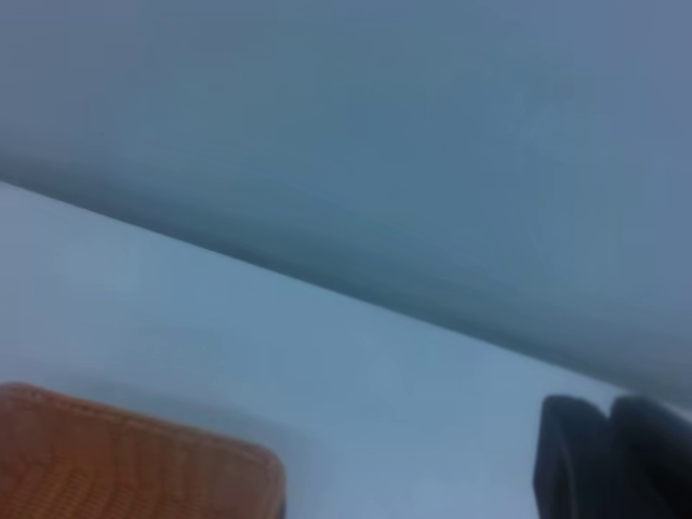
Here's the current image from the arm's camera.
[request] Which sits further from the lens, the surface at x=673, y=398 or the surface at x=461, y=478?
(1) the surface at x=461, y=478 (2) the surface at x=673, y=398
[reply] 2
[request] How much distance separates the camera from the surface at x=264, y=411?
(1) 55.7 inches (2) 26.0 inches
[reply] 2
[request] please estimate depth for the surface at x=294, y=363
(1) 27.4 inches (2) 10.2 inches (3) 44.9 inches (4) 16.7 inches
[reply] 1
